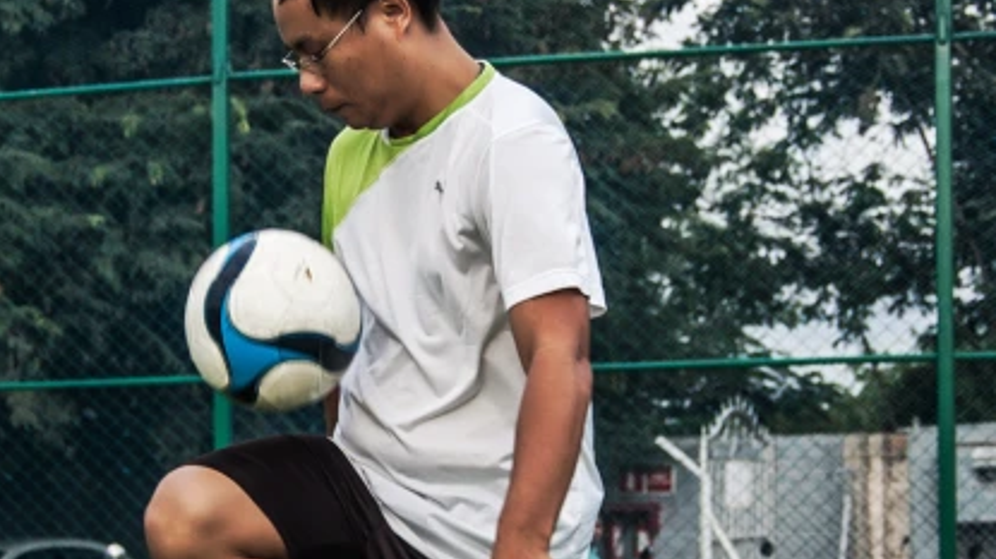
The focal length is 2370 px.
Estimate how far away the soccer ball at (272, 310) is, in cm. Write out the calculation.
Opposite edges: (272, 228), (272, 412)
Physical size ≈ 25.9 cm
Size in pixels = 412 − 228 = 184 px
Distance from the camera = focal length × physical size ÷ size in pixels = 2370 × 25.9 ÷ 184 = 333.6 cm
